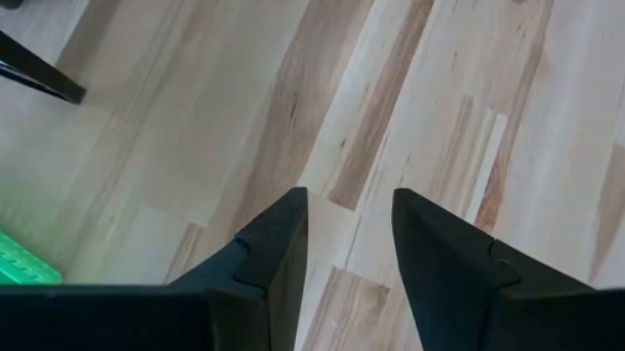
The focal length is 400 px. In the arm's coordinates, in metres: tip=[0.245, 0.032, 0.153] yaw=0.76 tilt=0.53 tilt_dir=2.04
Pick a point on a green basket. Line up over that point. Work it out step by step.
Green basket: at (11, 266)
Spot straight below the gripper: (296, 203)
Gap right in the image: about -0.151 m
Gap up in the image: about -0.031 m
Image right, in the arm's axes = (cos(yaw), sin(yaw)) = (cos(0.76), sin(0.76)) = (0.725, 0.689)
Image up, in the arm's axes = (-sin(yaw), cos(yaw)) = (-0.689, 0.725)
Move = gap right * image right + gap up * image up = -0.151 * (0.725, 0.689) + (-0.031) * (-0.689, 0.725) = (-0.088, -0.127) m
Target = tip + move = (0.245, 0.032) + (-0.088, -0.127) = (0.157, -0.095) m
Length of the move = sqrt((-0.088)^2 + (-0.127)^2) = 0.155 m
Already lined up (within 0.02 m)? 0.155 >= 0.02, so no
